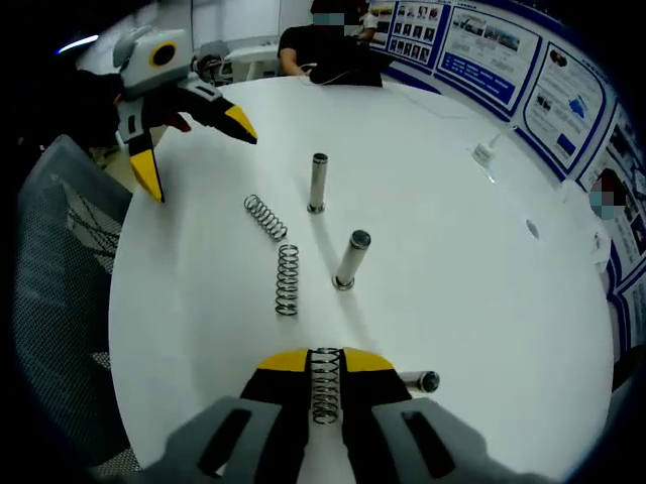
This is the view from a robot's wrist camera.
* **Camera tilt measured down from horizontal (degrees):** 56
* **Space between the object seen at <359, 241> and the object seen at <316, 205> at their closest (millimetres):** 65
